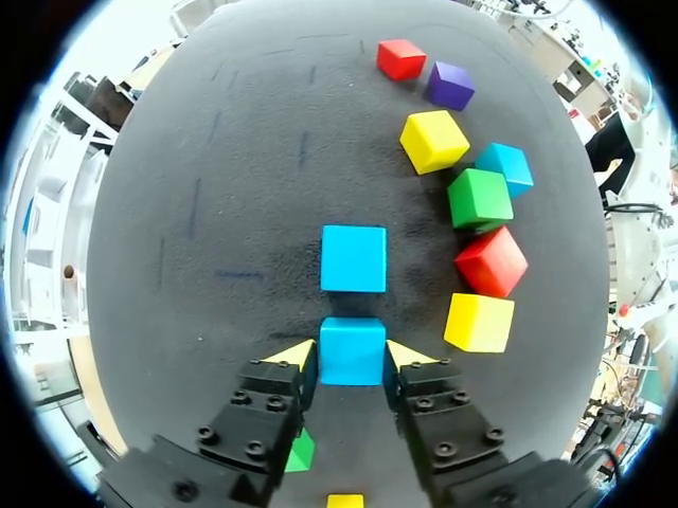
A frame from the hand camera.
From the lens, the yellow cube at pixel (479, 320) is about 4 inches away.
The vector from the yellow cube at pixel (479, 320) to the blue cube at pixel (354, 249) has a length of 3 inches.
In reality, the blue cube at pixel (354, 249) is 1 inch wide.
